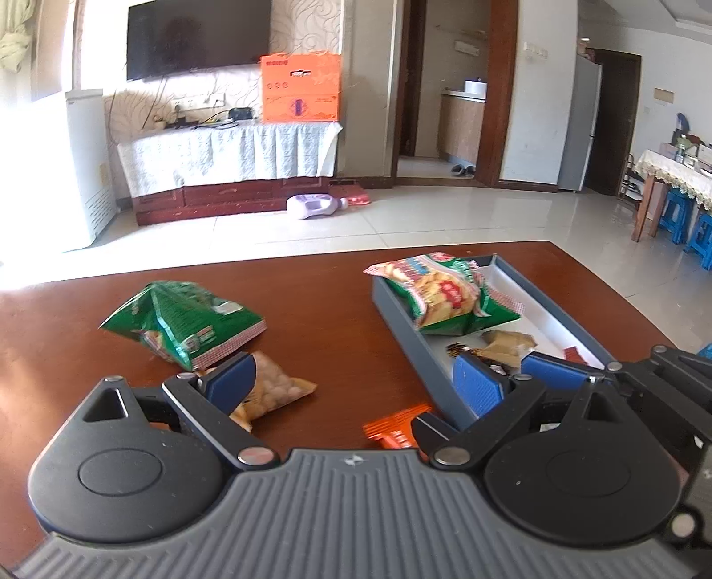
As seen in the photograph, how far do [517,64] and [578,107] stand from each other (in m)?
0.998

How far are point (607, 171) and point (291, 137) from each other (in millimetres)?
4107

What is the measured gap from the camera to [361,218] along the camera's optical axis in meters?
1.825

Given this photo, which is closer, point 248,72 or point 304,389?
point 304,389

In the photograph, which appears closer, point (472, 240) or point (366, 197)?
point (472, 240)

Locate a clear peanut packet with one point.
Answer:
[276,392]

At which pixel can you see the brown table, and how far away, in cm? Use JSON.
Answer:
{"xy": [321, 285], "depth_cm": 40.8}

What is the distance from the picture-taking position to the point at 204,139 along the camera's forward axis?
1.522 meters

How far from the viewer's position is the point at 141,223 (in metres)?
1.658

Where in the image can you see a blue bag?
(705, 352)

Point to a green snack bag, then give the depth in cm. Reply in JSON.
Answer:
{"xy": [183, 320], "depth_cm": 24.8}

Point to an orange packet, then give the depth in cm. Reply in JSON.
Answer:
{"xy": [396, 430], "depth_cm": 21.7}

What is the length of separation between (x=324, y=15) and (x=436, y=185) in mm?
1561

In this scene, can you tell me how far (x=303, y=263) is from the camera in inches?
17.67

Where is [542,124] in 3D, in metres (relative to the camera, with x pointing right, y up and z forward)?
(1.714, 1.424, 2.467)

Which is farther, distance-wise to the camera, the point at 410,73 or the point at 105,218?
the point at 410,73

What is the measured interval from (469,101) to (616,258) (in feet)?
7.061

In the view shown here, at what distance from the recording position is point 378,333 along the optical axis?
33.7cm

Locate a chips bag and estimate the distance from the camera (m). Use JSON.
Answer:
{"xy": [445, 298], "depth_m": 0.277}

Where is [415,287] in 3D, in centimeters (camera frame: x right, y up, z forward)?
(5.3, -0.7, 29.2)

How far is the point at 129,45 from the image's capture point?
129.4cm

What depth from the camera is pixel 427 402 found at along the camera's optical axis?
0.861 feet

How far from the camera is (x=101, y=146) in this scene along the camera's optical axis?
58.95 inches
